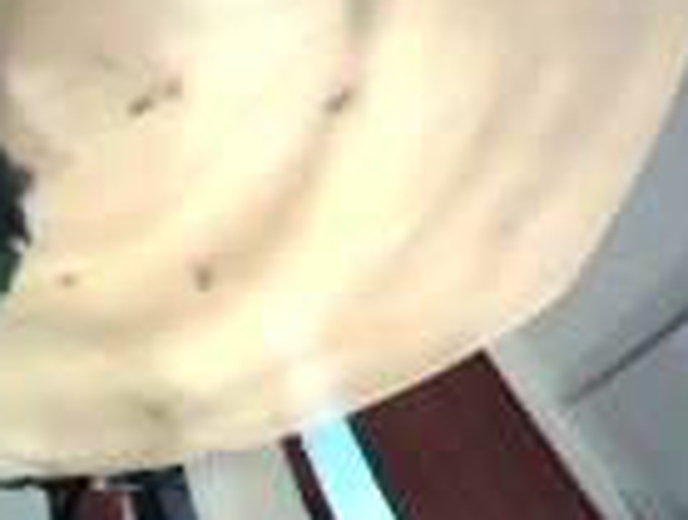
Give me the depth of point (462,96). Give it in m.
The range from the camera to point (462,96) is 0.081 metres.
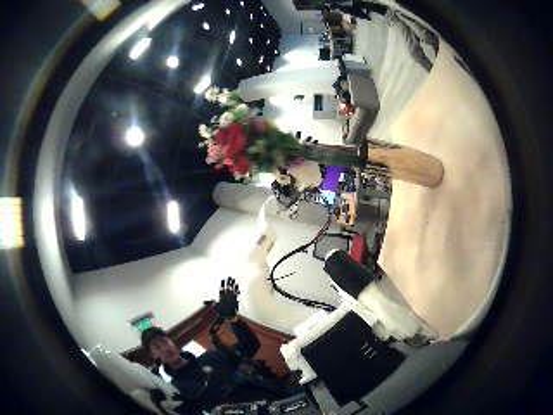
Give me the depth of point (178,237). Give it in m.
The range from the camera to point (178,237) is 2.732 metres.
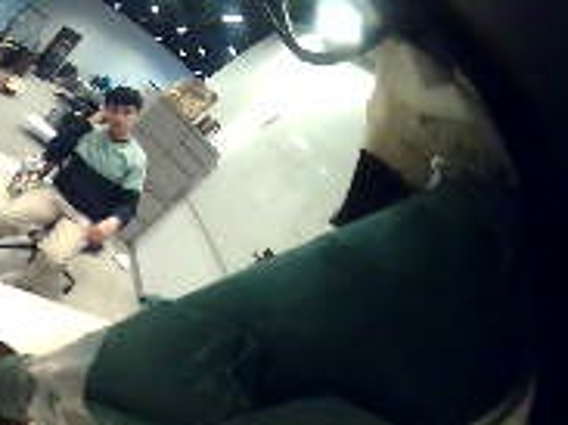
Give me the depth of point (20,119). Give it in m.
The range from the camera to point (20,119) is 1.903 metres.
